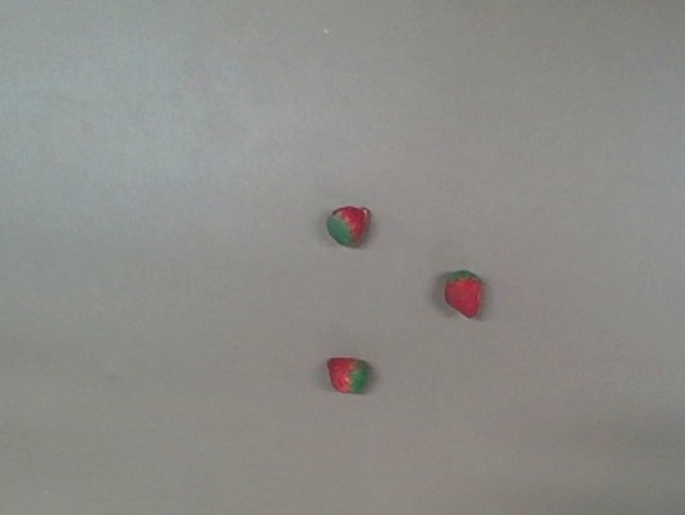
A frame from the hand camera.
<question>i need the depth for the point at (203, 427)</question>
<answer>About 0.629 m from the camera.</answer>
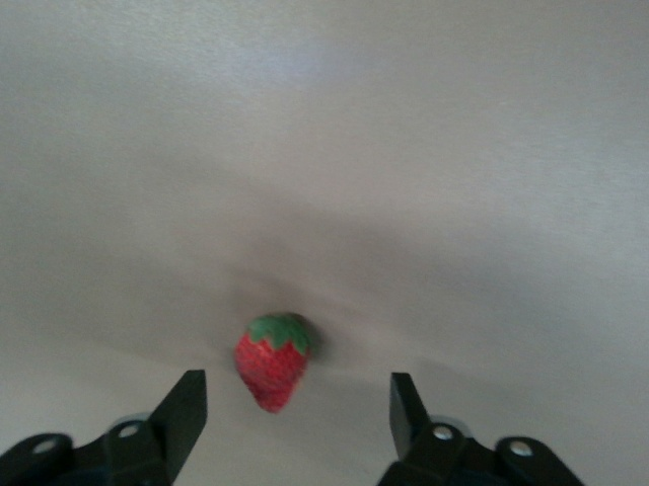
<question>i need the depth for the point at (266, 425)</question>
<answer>About 0.190 m from the camera.</answer>
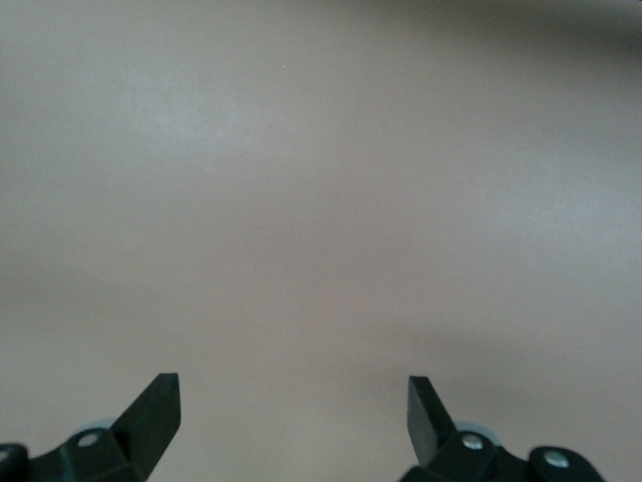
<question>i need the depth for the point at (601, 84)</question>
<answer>About 0.538 m from the camera.</answer>
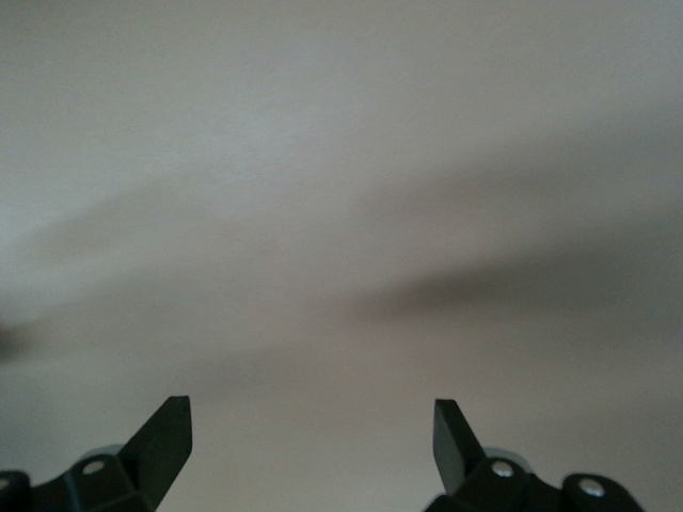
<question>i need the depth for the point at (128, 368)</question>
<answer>About 0.358 m from the camera.</answer>
